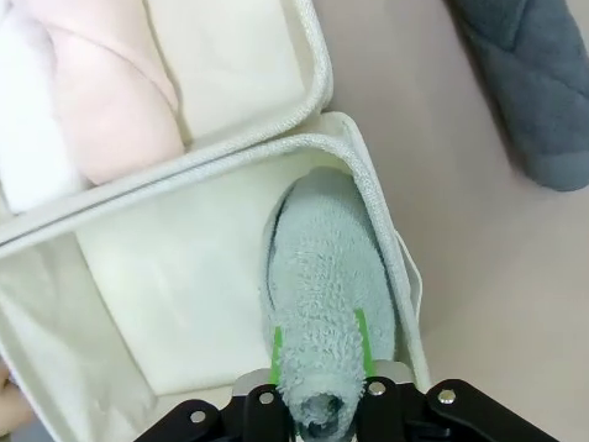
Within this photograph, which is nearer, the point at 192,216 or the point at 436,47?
the point at 436,47

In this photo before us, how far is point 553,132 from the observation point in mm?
254

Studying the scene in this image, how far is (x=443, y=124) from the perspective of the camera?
0.33 meters

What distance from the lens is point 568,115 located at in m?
0.24

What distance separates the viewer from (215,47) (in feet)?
1.06

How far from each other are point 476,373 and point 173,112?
35.2 cm

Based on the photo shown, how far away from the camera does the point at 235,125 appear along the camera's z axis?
0.34 metres

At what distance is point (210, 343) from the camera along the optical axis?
0.40 meters

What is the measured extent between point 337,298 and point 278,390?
0.04 metres

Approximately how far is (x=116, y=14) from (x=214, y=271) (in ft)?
0.72

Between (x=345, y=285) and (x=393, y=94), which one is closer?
(x=345, y=285)

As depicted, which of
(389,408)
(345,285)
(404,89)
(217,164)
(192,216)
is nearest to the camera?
(389,408)

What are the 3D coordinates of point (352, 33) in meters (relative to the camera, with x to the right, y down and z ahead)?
(0.045, -0.141, 0.317)

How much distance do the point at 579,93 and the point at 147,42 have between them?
11.65 inches

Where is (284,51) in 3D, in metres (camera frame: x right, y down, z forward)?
(-0.007, -0.128, 0.321)

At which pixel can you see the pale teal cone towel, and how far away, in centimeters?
(319, 273), 14.7 centimeters

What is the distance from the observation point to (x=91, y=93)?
268 millimetres

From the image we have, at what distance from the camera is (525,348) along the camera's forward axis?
14.70 inches
